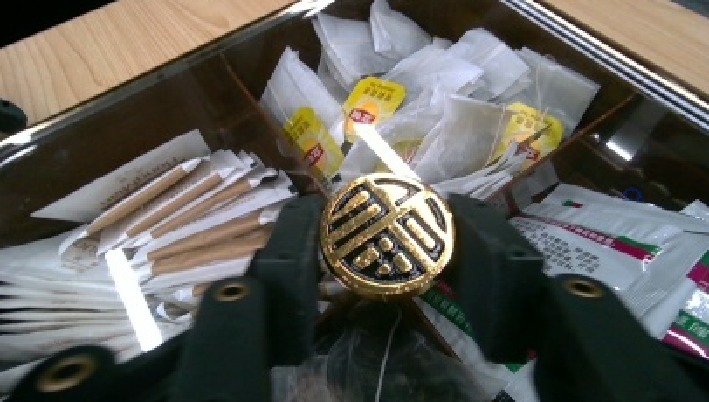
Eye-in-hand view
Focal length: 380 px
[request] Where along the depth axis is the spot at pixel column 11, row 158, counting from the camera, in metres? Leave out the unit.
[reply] 0.140
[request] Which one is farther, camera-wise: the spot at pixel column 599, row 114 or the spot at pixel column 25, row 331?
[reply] spot at pixel column 599, row 114
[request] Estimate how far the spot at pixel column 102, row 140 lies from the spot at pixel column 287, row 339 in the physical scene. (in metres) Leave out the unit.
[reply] 0.135
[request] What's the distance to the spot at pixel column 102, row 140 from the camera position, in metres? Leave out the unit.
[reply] 0.156
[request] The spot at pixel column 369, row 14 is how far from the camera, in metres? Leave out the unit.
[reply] 0.198
